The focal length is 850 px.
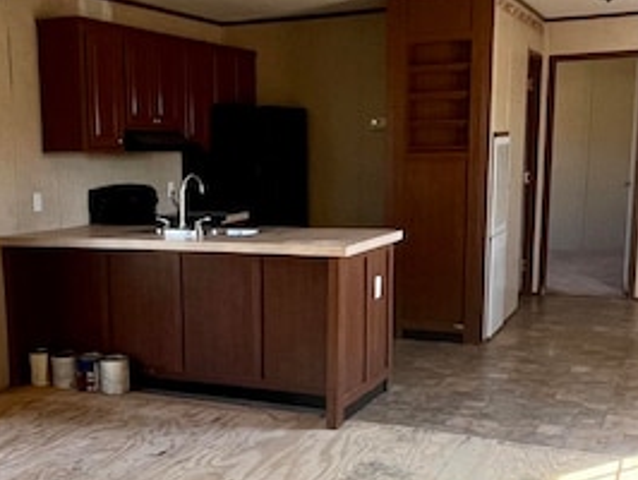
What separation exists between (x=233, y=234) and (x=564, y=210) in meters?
7.39

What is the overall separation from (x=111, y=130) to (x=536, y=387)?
10.3 feet

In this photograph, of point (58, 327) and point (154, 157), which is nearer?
point (58, 327)

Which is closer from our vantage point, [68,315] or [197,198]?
[68,315]

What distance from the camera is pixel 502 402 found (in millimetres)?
4935

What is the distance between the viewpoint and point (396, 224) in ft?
21.5

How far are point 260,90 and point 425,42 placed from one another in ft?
6.50

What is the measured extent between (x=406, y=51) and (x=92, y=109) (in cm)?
230

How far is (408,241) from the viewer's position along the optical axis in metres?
6.49

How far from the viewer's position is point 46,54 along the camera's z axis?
5390 millimetres

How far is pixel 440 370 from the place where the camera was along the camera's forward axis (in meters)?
5.66

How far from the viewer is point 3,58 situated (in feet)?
16.7

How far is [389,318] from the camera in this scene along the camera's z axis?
17.0 feet

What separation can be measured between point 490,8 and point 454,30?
0.87ft

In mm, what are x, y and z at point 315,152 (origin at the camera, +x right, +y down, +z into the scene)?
(-61, -762, 7747)

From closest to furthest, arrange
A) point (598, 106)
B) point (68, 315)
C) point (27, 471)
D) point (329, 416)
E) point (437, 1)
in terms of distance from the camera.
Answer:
point (27, 471)
point (329, 416)
point (68, 315)
point (437, 1)
point (598, 106)

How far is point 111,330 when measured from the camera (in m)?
5.11

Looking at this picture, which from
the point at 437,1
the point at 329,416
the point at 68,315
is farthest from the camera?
the point at 437,1

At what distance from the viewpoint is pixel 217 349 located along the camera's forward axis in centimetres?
486

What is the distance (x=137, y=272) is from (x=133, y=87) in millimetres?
1589

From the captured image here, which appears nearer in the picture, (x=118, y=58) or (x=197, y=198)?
(x=118, y=58)

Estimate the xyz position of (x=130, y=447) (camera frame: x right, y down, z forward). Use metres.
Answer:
(-0.93, 1.03, 4.06)

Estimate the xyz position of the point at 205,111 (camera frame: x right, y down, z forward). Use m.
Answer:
(-0.94, -1.02, 6.94)
